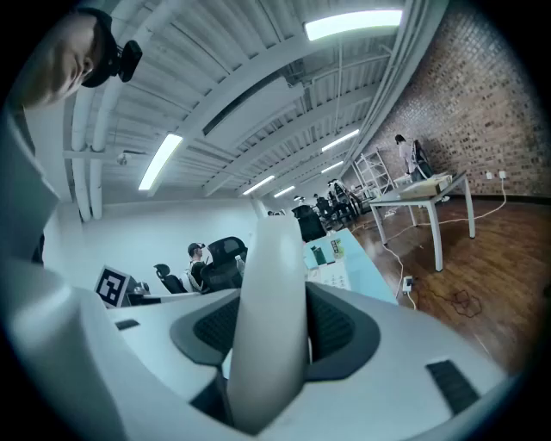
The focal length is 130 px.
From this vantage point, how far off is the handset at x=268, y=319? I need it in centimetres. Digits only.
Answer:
7.0
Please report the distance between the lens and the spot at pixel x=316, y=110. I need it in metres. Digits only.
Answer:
2.289
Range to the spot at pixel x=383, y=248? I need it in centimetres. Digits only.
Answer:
171.9
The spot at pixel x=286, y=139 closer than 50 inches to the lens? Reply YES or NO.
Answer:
NO.
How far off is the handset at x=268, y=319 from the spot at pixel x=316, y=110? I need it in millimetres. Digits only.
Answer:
3424
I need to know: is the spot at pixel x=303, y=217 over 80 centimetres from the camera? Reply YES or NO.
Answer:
YES.
